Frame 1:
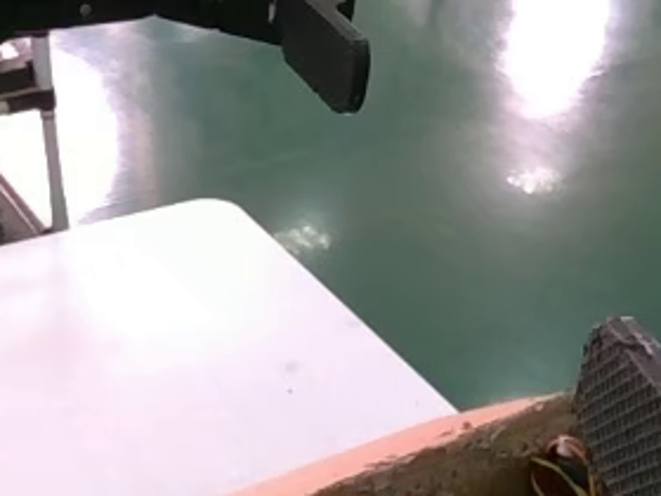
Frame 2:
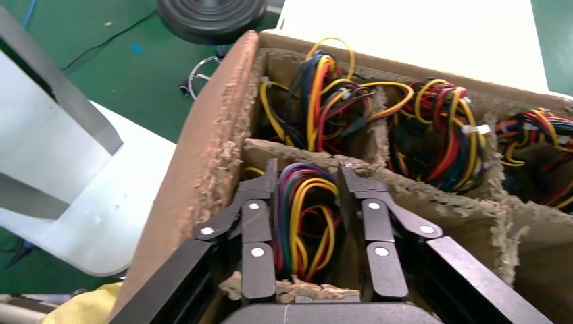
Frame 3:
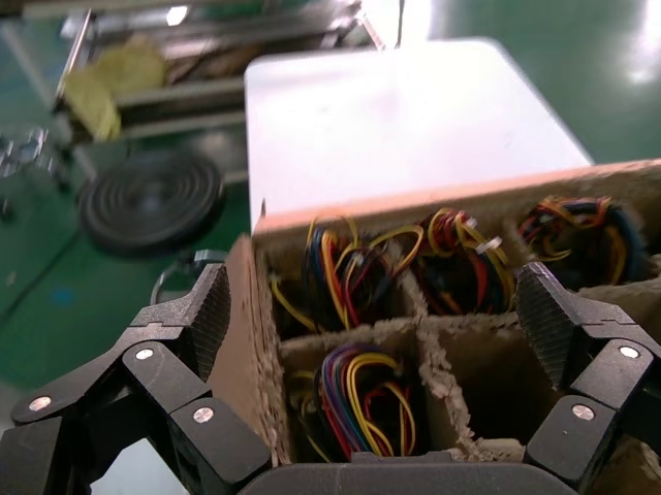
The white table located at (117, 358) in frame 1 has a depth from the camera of 97.4 cm.
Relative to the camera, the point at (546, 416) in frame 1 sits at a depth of 53.1 cm.
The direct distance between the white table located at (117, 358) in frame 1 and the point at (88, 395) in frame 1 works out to 6.0 cm.
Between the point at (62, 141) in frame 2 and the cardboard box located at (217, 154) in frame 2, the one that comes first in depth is the cardboard box located at (217, 154) in frame 2.
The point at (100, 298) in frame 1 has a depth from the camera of 105.4 cm.
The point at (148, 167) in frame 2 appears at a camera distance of 85.5 cm.
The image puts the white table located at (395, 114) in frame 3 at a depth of 83.1 cm.
